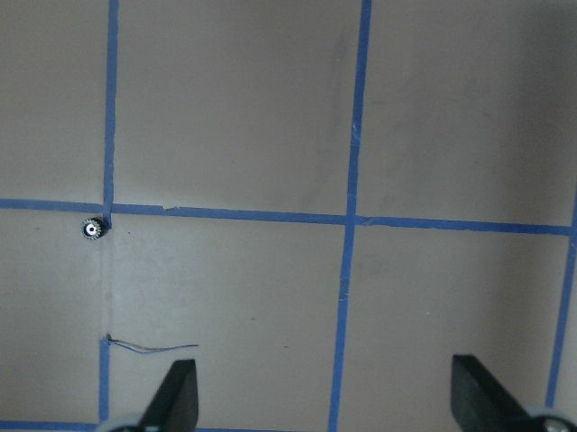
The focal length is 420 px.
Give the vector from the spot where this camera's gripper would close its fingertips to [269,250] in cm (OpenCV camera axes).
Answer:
(-3.4, -2.2, 27.4)

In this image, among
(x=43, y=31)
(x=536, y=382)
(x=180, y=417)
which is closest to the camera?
(x=180, y=417)

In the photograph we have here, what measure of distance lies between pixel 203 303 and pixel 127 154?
0.171 metres

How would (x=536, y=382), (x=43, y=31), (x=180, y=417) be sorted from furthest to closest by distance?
(x=536, y=382), (x=43, y=31), (x=180, y=417)

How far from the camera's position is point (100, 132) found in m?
0.416

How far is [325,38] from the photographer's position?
411mm

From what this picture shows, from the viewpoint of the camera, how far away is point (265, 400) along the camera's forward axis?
0.452m

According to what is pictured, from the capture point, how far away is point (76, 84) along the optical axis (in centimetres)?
41.0

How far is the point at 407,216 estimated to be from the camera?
0.434 metres

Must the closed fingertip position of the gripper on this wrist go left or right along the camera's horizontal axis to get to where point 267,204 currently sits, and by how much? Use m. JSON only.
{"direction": "left", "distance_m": 0.035}

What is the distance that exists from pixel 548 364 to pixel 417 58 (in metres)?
0.358

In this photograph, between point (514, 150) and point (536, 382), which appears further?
point (536, 382)

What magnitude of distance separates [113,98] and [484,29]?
37.3 centimetres

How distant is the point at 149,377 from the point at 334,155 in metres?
0.305

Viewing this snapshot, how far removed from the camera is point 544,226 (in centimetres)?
43.9

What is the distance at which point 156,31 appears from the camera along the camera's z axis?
1.333 ft

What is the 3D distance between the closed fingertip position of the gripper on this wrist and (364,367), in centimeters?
31.7

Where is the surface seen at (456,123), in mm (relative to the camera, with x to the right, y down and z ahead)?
(168, -94, 424)

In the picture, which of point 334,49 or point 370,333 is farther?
point 370,333

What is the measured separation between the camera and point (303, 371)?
17.69 inches

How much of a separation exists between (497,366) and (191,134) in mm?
408

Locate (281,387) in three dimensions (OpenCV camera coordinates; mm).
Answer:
(-9, 185, 451)

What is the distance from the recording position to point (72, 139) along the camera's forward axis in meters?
0.416

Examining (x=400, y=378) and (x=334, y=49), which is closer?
(x=334, y=49)

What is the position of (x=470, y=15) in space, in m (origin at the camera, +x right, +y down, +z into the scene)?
(0.177, -0.198, 0.412)

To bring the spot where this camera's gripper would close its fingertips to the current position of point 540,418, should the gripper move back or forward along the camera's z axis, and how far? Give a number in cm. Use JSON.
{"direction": "back", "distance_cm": 5.4}

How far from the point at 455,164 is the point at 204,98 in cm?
26.2
